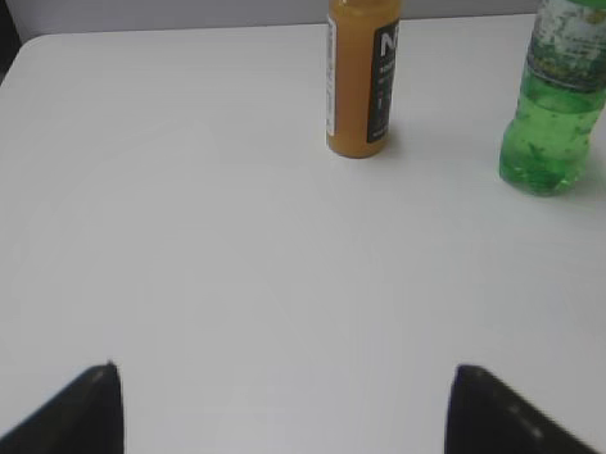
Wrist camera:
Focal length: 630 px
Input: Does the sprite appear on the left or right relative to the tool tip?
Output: Right
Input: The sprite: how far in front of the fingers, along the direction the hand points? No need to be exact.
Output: 30 centimeters
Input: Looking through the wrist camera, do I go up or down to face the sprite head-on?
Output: Up
